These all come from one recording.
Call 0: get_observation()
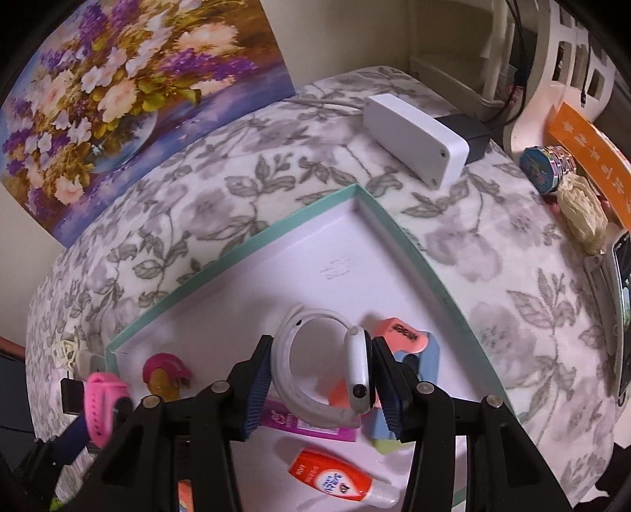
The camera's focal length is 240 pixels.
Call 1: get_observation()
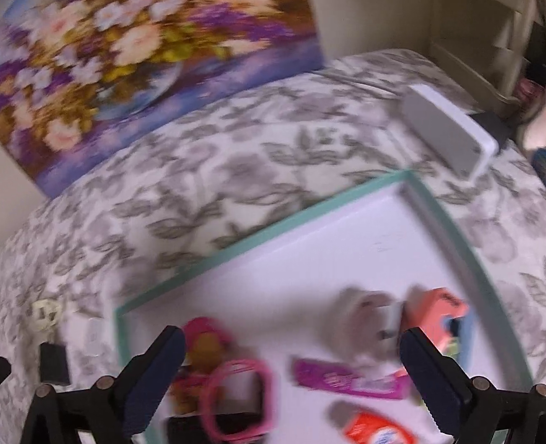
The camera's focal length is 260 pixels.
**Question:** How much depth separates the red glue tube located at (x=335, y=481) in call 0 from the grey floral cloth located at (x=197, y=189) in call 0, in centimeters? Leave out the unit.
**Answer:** 13.8

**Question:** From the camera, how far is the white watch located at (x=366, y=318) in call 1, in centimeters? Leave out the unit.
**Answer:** 14.9

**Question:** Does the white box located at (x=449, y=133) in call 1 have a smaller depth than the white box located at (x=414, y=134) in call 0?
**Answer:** no

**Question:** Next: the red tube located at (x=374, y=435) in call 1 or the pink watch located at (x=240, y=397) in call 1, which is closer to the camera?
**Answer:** red tube

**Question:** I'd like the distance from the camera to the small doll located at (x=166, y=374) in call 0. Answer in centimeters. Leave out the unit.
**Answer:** 13.8

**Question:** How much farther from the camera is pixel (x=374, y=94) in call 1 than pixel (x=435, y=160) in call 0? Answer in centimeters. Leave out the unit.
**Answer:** 12.2

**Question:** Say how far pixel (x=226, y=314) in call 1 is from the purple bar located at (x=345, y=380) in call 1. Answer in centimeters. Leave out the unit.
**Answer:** 10.5

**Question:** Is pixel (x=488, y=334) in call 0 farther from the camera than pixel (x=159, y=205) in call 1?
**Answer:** no

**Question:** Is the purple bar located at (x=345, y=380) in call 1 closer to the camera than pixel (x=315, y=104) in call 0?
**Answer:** yes

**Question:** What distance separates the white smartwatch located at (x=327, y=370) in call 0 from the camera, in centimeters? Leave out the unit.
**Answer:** 15.3

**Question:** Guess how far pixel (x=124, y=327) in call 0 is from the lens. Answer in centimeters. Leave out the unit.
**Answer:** 20.3

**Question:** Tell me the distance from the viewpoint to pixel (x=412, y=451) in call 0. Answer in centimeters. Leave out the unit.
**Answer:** 12.2

